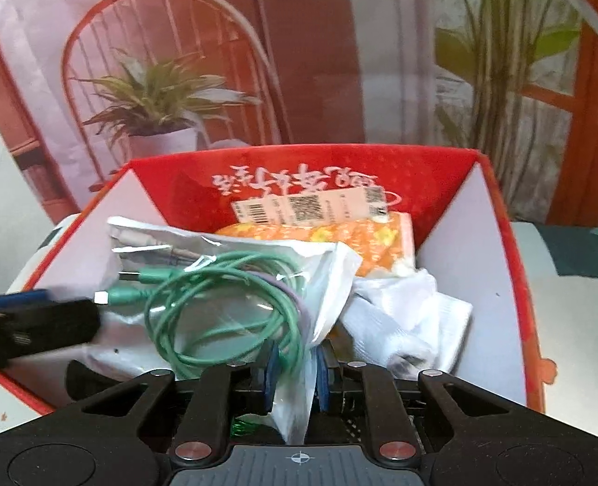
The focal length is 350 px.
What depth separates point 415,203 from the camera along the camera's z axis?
0.262m

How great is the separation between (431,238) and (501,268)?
0.116m

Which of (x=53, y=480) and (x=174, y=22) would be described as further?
(x=174, y=22)

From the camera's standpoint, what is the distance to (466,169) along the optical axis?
23.0 centimetres

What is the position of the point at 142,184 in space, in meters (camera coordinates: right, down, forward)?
(-0.154, -0.060, 0.316)

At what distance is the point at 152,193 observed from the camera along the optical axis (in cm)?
32.2

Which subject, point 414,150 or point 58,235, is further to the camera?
point 58,235

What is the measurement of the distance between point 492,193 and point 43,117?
797 mm

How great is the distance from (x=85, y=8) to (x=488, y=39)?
1.912 feet

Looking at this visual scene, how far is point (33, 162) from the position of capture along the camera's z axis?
0.660 metres

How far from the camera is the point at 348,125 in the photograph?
462 mm

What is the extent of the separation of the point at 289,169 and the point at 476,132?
0.296 meters

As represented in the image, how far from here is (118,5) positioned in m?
0.379

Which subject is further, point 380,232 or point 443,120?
point 443,120

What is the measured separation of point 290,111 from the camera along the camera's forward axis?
18.44 inches

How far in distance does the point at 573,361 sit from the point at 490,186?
6.88 inches

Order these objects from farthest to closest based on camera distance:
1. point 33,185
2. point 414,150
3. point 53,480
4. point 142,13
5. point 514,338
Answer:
point 33,185 → point 142,13 → point 414,150 → point 514,338 → point 53,480

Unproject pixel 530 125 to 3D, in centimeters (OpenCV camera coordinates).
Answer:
(30.5, -16.1, 36.7)

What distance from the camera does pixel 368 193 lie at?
0.267 metres

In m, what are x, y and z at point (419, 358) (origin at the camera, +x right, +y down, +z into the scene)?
(0.049, 0.046, 0.129)

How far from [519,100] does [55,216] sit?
3.465 ft

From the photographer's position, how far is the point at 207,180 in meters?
0.298

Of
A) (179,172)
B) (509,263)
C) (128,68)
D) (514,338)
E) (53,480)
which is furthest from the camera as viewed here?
(128,68)
